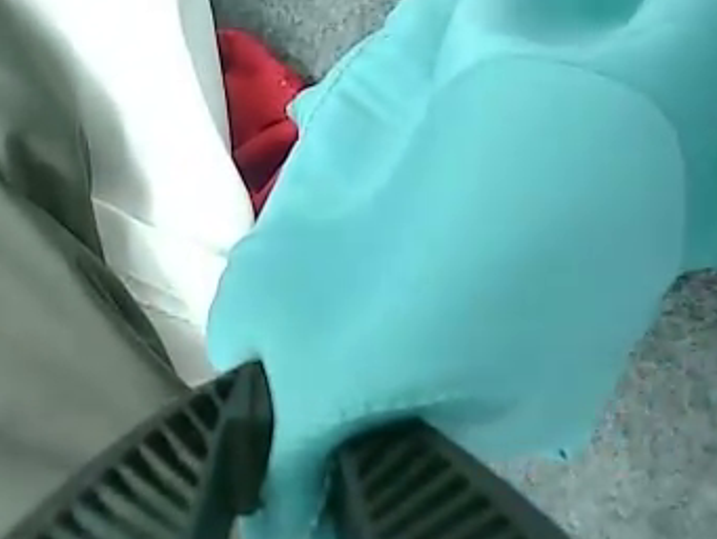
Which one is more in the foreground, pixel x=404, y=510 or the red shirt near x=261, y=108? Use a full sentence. The nearer to the camera, of pixel x=404, y=510 and the red shirt near x=261, y=108, is pixel x=404, y=510.
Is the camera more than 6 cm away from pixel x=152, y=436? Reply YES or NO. YES
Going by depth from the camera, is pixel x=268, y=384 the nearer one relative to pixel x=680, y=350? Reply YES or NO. YES
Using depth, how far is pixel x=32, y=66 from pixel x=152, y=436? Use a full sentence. Pixel x=32, y=66 and pixel x=152, y=436 sit about 15.3 cm from each other.
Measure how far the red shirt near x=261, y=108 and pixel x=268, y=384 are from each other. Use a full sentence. Taking depth into account, the red shirt near x=261, y=108 and pixel x=268, y=384 are 15.6 cm apart.
